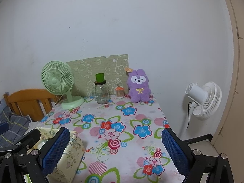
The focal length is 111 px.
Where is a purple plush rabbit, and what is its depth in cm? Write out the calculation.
Position in the image: (139, 87)
Opposite edges: (128, 87), (148, 84)
Apparent size = √((148 - 128)² + (87 - 84)²) = 20 px
Physical size ≈ 13.0 cm
Distance from the camera = focal length × physical size / apparent size = 111 × 13.0 / 20 = 72.2 cm
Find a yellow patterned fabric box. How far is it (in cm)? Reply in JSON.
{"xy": [70, 159], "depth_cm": 25.9}
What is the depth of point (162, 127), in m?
0.440
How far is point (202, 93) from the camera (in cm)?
57.4
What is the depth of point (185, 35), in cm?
59.9
